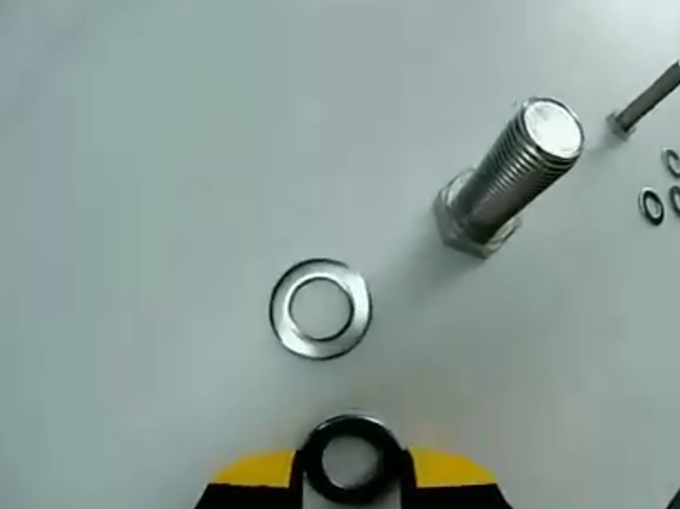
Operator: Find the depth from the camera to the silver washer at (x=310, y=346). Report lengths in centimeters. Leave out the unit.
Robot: 13
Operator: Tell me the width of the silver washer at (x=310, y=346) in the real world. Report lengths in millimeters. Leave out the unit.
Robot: 36
